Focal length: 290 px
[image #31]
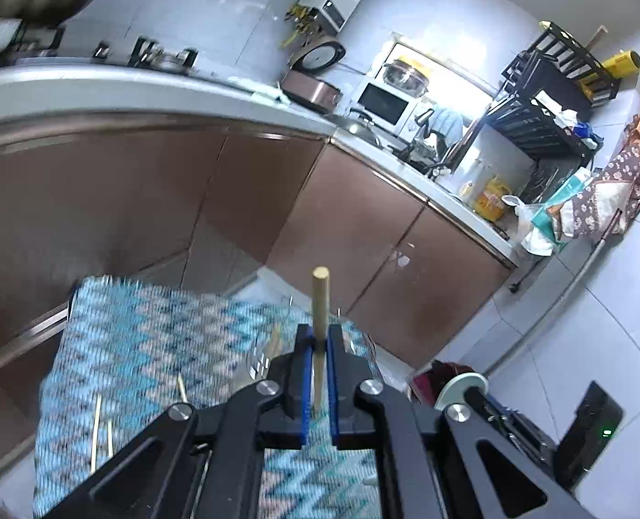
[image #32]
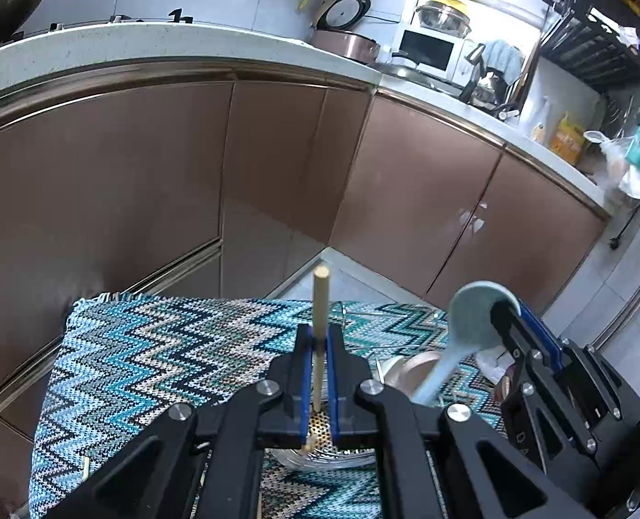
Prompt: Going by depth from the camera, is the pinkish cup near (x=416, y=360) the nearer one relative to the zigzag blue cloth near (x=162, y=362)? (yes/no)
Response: yes

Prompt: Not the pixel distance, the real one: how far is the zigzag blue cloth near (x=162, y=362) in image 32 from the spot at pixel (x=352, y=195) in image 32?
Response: Approximately 87.9cm.

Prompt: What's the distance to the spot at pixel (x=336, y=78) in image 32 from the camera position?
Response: 57.8cm from the camera.

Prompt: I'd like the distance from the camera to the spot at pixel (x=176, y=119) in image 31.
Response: 37.0cm or so.

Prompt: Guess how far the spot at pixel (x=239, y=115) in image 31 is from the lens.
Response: Roughly 49.9cm.

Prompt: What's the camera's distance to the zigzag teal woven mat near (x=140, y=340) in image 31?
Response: The depth is 36.2cm.

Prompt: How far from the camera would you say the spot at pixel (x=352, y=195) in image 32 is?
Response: I'd estimate 102.0cm.

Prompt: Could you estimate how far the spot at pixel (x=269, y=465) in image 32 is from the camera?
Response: The spot at pixel (x=269, y=465) in image 32 sits about 22.1cm away.

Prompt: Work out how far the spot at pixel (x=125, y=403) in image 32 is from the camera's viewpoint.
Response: It's about 22.2cm away.

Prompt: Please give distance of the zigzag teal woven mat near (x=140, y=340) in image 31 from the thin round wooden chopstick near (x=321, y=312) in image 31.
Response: Around 39.1cm, point to point.

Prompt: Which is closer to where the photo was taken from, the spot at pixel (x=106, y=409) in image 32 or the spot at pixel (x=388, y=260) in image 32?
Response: The spot at pixel (x=106, y=409) in image 32 is nearer the lens.

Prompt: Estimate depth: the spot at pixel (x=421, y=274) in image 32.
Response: The camera is 101.9cm from the spot at pixel (x=421, y=274) in image 32.

